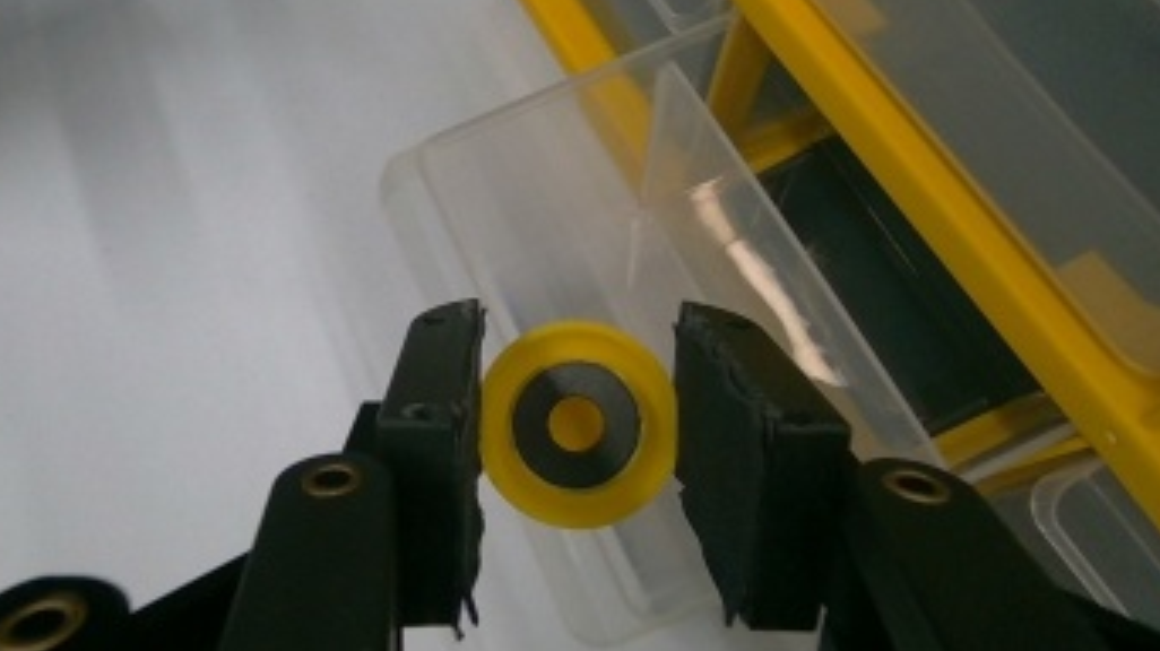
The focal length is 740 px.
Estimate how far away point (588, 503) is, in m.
0.086
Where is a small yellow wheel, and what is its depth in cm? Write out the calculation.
Position in the image: (578, 395)
Opposite edges: (580, 323), (580, 527)
Span in the image = 527 − 323 = 204 px
True span ≈ 2.4 cm
Depth = focal length × true span ÷ span in the image = 740 × 2.4 ÷ 204 = 8.7 cm
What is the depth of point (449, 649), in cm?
23.0
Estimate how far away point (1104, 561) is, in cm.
16.5
